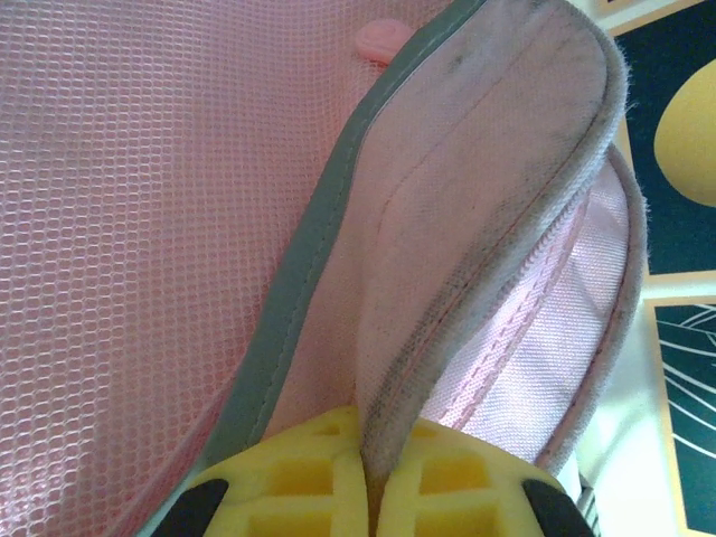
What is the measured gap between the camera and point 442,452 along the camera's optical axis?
71mm

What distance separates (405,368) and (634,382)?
670 mm

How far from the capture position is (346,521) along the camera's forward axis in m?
0.055

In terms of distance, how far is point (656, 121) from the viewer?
1.792ft

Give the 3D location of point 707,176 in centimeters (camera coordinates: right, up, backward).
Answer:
(42.1, 11.4, -52.5)

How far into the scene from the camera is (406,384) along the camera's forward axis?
70mm

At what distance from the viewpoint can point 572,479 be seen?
23.70 inches

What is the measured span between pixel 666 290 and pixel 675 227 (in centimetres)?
8.1

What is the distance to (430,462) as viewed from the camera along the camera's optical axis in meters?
0.071

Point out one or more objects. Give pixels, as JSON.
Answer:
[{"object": "bag", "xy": [481, 168]}]

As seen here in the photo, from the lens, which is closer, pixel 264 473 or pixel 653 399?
pixel 264 473

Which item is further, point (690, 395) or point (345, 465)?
point (690, 395)

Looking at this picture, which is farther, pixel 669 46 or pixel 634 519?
pixel 634 519

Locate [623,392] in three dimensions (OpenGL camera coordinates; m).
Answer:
(0.377, -0.170, -0.617)

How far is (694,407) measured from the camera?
22.40 inches

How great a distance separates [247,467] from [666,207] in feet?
2.115

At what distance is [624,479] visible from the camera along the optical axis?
24.97 inches

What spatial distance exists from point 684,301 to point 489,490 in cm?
63.7
